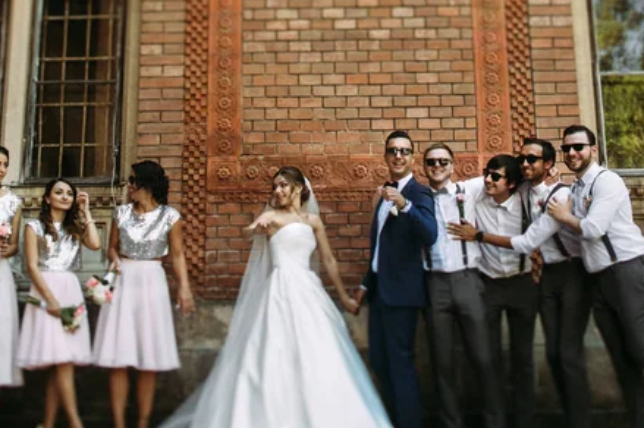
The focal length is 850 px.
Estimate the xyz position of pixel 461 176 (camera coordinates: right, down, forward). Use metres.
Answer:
(1.14, -0.31, 7.04)

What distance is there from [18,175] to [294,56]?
8.56ft

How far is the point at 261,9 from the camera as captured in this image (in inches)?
292

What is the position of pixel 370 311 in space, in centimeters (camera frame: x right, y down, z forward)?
(34, 68, 597)

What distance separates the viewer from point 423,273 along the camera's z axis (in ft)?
19.2

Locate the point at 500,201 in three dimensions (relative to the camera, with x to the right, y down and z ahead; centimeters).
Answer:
(125, -9, 599)

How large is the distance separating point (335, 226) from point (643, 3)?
362 cm

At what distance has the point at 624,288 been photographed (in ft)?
17.9

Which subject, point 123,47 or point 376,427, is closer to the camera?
point 376,427

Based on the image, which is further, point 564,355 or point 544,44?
point 544,44

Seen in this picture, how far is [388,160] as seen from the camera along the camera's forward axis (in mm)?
6062

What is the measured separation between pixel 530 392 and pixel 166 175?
10.7ft

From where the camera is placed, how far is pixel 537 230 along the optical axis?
18.7 ft

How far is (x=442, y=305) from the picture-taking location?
5.75 meters

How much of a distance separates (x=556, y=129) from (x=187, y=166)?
3.09m

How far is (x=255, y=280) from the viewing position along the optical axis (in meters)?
6.15

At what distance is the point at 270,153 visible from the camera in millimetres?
7124

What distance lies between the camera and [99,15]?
7850mm

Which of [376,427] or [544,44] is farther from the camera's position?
[544,44]

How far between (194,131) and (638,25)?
4.15 m

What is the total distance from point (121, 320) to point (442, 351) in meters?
2.21
